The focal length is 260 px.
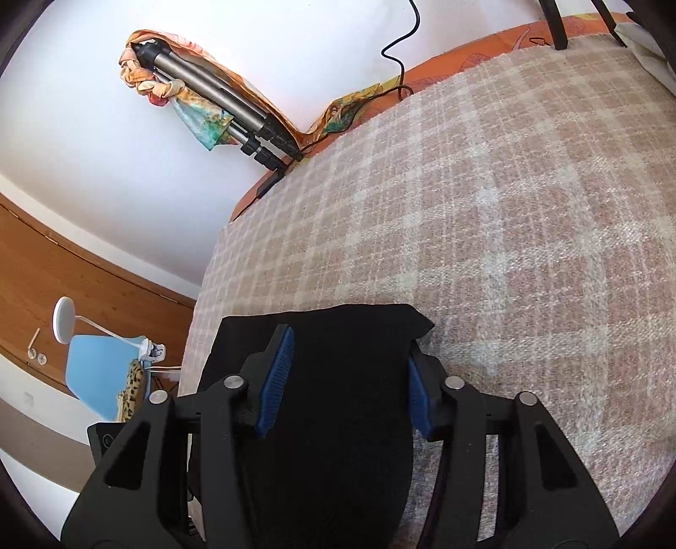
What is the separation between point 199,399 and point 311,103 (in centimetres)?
33.1

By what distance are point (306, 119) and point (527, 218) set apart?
310mm

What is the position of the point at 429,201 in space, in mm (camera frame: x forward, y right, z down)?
(121, 44, -34)

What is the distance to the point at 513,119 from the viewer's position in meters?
0.10

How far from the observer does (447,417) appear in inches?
2.52

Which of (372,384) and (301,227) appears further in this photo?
(301,227)

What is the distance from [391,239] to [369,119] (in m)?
0.16

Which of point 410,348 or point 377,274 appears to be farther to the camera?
point 377,274

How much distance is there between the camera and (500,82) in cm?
11.8

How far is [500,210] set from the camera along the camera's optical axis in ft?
0.29

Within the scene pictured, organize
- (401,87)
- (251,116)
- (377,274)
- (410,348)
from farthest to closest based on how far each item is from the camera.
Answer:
(251,116)
(401,87)
(377,274)
(410,348)

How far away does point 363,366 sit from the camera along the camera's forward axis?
0.11 meters

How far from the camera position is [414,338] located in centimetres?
10.1

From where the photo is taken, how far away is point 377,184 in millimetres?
159

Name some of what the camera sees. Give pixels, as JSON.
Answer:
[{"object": "black garment", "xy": [334, 359]}]

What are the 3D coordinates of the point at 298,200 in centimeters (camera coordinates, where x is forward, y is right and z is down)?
(24.1, -4.0, -6.7)

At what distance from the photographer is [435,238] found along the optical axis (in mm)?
108
